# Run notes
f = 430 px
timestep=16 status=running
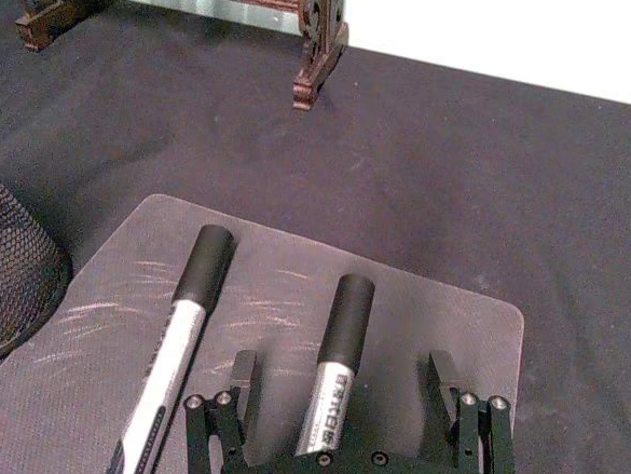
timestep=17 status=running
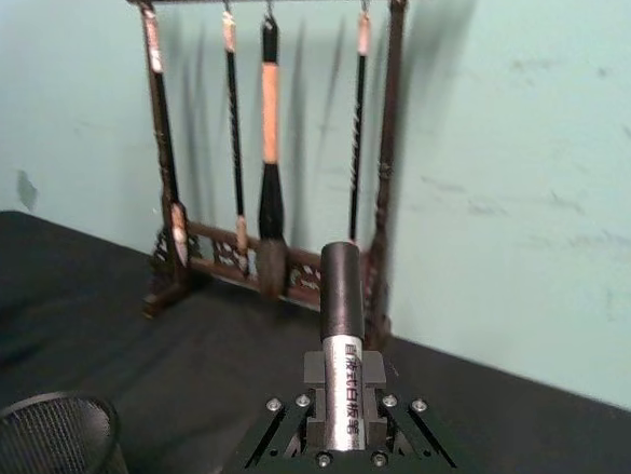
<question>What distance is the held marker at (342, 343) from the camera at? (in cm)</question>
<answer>16</answer>
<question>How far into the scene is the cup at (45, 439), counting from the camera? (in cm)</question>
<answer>26</answer>
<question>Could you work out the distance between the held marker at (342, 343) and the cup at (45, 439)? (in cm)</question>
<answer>22</answer>
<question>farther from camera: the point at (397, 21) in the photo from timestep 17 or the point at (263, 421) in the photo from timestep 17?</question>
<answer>point at (397, 21) in the photo from timestep 17</answer>
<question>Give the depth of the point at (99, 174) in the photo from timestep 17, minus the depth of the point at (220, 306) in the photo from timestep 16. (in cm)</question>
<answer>42</answer>
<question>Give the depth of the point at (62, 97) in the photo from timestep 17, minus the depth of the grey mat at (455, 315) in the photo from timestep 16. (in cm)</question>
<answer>40</answer>
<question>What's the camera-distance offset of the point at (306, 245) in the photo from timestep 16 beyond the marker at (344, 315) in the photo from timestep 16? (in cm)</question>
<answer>5</answer>
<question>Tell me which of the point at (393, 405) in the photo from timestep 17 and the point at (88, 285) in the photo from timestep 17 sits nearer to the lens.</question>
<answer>point at (393, 405) in the photo from timestep 17</answer>
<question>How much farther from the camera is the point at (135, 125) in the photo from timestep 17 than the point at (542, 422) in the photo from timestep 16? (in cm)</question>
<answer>37</answer>
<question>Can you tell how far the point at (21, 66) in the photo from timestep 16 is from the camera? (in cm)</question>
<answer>36</answer>
